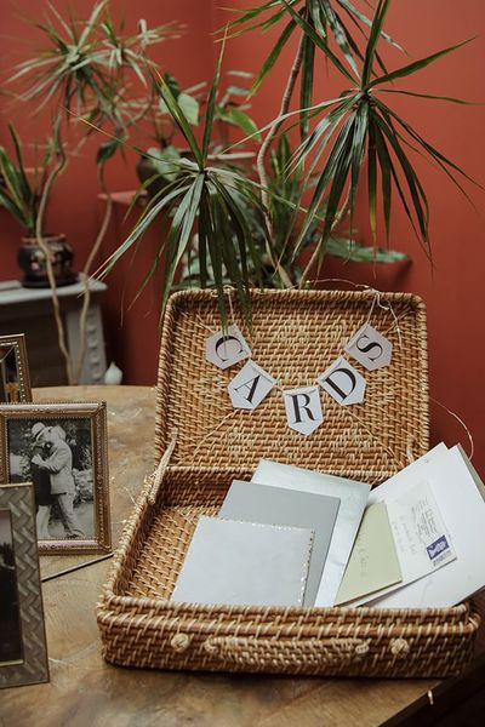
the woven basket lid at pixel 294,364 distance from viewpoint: 164 cm.
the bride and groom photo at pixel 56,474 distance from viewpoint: 148 cm.
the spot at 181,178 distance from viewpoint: 156 cm.
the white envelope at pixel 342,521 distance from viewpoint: 147 cm.
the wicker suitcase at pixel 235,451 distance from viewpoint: 162 cm.
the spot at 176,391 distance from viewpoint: 165 cm.
